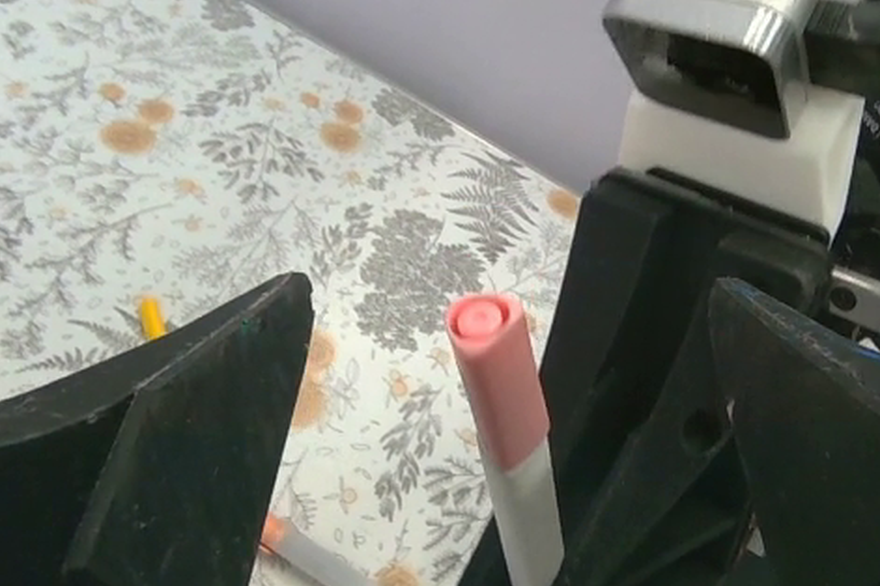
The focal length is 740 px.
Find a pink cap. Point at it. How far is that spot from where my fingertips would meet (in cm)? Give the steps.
Where the fingertips would meet: at (509, 293), depth ≈ 14.9 cm
Pink cap: at (486, 323), depth ≈ 10.8 cm
Ahead = object depth - fingertip depth = 10.8 - 14.9 = -4.1 cm
Right of the fingertips ≈ -0.3 cm
Down from the fingertips ≈ 0.0 cm
Total distance = √(ahead² + right² + down²) = √((-4.1)² + (-0.3)² + 0.0²) = 4.1 cm
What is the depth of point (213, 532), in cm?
10.2
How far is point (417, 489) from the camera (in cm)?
48.9
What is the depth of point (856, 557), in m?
0.09
